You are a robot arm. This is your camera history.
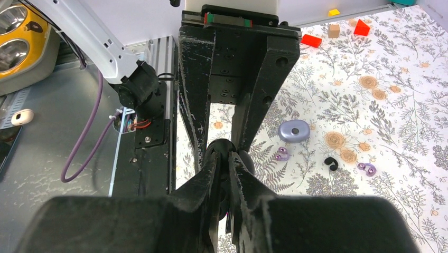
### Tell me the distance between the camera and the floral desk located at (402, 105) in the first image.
48.2 centimetres

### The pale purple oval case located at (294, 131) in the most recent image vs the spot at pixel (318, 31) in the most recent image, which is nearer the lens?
the pale purple oval case located at (294, 131) in the most recent image

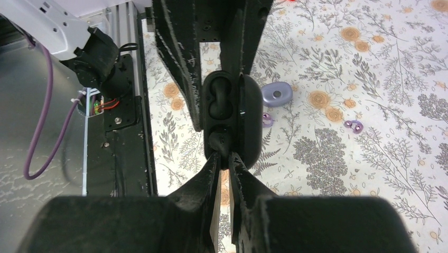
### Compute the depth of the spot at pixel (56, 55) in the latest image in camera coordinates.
36.6 centimetres

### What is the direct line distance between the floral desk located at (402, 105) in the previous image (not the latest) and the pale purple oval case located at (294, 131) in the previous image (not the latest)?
24.4 centimetres

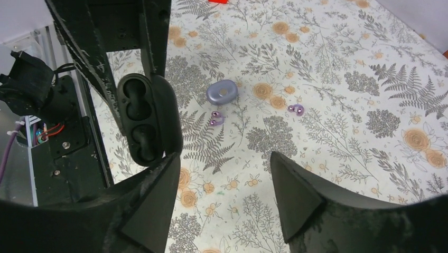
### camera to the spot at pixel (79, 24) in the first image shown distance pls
35.6 centimetres

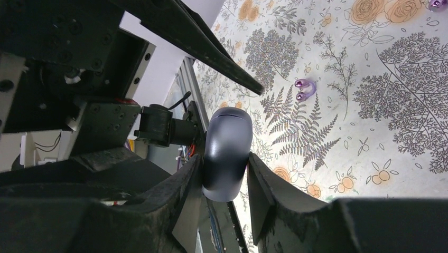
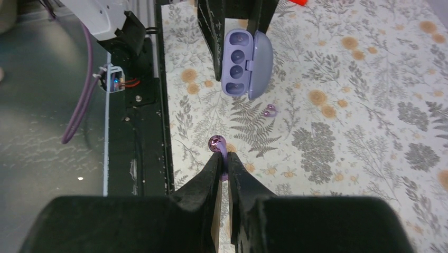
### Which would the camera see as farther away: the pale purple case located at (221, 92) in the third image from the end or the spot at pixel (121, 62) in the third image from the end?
the spot at pixel (121, 62) in the third image from the end

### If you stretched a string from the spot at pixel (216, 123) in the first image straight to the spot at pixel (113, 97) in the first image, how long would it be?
31.8 centimetres

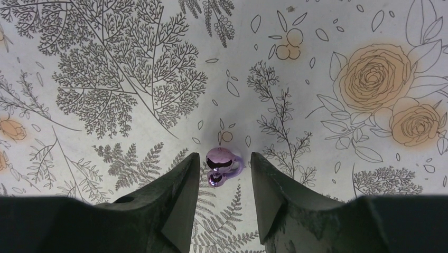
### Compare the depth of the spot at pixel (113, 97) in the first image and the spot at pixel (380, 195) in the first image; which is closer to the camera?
the spot at pixel (380, 195) in the first image

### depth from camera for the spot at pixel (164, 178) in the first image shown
47.6 centimetres

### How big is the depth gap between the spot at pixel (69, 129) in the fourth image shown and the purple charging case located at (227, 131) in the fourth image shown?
2.0 centimetres

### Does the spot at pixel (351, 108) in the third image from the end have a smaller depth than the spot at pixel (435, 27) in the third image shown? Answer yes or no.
yes

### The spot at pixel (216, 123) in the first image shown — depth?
53.3 centimetres

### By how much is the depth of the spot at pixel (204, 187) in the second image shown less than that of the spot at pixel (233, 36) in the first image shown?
5.5 centimetres

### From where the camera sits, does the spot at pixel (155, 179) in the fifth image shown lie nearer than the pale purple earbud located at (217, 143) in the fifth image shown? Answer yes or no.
no

